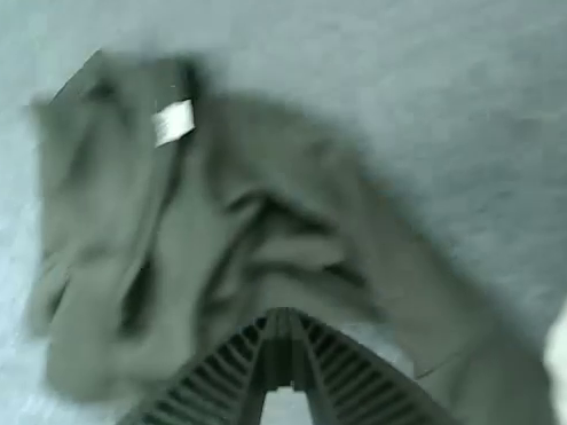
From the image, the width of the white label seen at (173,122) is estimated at 1.7 cm.
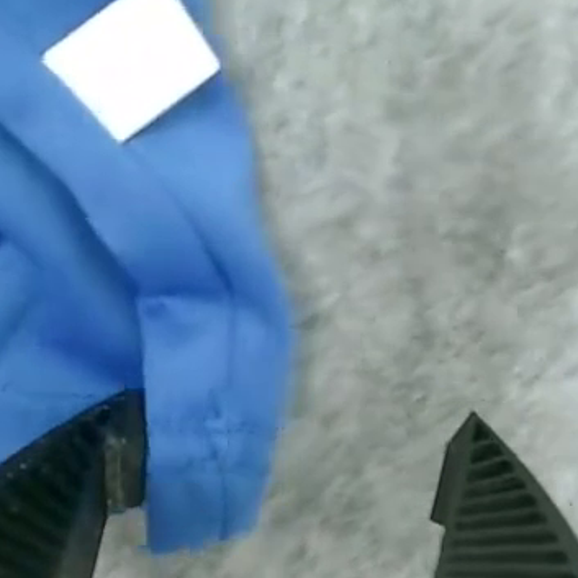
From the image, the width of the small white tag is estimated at 1.9 cm.
